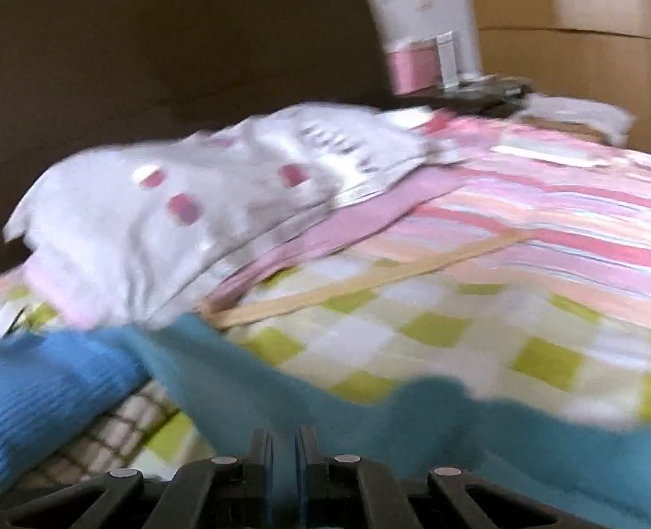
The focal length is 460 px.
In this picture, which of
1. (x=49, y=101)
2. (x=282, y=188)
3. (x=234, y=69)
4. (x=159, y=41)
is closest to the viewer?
(x=282, y=188)

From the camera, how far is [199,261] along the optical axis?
44.7 cm

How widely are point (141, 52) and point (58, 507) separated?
84.9cm

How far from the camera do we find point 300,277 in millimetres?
515

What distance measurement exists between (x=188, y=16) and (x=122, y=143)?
1.000ft

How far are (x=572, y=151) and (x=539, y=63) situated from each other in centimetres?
117.6

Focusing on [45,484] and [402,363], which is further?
[402,363]

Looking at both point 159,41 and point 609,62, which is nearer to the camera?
point 159,41

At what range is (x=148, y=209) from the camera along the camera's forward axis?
1.458ft

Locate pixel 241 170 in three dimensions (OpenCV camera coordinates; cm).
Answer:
(-9.6, -11.1, 52.3)

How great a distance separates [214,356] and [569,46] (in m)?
1.997

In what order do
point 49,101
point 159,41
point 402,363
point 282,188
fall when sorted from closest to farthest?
point 402,363 → point 282,188 → point 49,101 → point 159,41

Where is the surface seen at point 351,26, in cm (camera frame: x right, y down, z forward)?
(8.2, -64.9, 113.4)

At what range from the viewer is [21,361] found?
29.3 cm

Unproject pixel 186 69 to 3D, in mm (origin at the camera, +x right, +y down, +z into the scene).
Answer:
(-256, -383, 805)

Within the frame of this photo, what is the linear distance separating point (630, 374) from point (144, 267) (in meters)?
0.442

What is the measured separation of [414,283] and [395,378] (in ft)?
0.554

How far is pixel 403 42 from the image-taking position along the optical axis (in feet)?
4.058

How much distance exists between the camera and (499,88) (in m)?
1.317

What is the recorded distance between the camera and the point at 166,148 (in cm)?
53.5

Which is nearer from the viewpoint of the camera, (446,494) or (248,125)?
(446,494)

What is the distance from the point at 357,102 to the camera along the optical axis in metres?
1.179

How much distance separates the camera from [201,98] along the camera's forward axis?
2.736 ft
